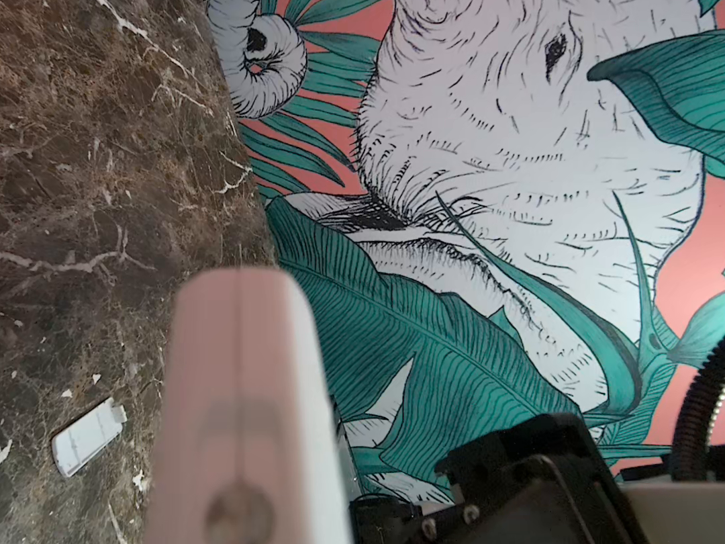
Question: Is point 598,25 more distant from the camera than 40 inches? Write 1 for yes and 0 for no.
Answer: 0

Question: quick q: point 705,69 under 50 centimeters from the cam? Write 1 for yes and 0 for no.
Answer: 0

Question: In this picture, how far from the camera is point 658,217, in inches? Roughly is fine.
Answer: 29 inches

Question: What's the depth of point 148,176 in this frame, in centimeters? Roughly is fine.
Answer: 41 centimeters

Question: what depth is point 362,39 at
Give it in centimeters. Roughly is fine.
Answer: 75 centimeters

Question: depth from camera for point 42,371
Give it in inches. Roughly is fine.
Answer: 10 inches

